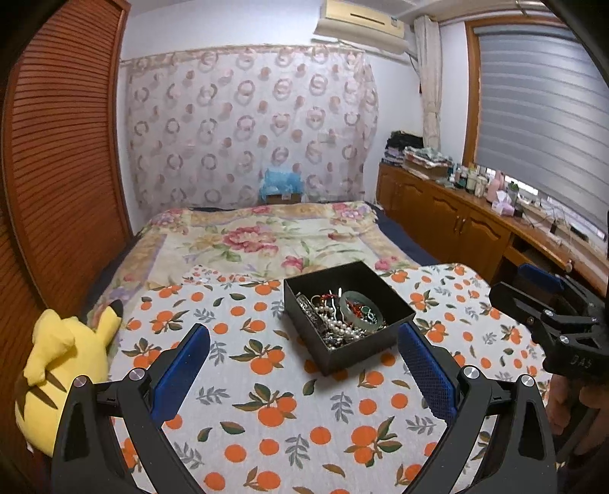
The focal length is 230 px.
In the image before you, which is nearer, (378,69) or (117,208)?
(117,208)

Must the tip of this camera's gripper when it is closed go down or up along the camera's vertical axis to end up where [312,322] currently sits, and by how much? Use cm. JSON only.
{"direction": "down", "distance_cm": 3.7}

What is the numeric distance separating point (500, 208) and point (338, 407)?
145.3 cm

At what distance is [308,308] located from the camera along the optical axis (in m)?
0.260

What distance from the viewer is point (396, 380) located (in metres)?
0.240

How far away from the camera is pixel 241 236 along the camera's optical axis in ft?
3.748

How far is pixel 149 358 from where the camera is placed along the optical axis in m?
0.239

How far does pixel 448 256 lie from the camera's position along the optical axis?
1.411 metres

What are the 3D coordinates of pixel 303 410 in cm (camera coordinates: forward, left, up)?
(21.0, 0.0, -16.1)

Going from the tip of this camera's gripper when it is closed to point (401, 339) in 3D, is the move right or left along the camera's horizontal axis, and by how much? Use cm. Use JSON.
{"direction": "right", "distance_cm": 4.9}

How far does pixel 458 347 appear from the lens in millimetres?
273

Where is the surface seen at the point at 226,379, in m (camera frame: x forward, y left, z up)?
(0.236, 0.090, -0.140)

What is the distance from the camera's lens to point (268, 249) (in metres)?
1.033

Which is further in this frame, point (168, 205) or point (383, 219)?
point (168, 205)

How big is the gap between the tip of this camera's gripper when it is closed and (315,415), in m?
0.151

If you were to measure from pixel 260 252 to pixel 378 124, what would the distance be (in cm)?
180.3

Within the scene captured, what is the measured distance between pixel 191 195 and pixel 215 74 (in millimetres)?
1122

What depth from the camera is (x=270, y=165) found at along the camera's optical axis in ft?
6.437

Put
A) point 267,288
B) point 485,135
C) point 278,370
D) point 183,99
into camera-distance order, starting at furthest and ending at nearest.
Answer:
point 183,99
point 485,135
point 267,288
point 278,370

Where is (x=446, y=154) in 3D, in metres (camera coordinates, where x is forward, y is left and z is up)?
(1.685, -1.294, 0.954)

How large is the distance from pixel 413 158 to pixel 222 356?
1.920 m

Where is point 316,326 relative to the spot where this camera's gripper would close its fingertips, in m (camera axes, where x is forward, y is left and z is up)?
(0.128, -0.014, -0.043)

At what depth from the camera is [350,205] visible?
1.514 meters

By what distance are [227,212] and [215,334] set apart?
3.951ft

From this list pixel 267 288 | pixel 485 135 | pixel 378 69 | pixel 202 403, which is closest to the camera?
pixel 202 403

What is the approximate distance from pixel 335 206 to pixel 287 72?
4.258 feet

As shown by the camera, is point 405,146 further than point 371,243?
Yes
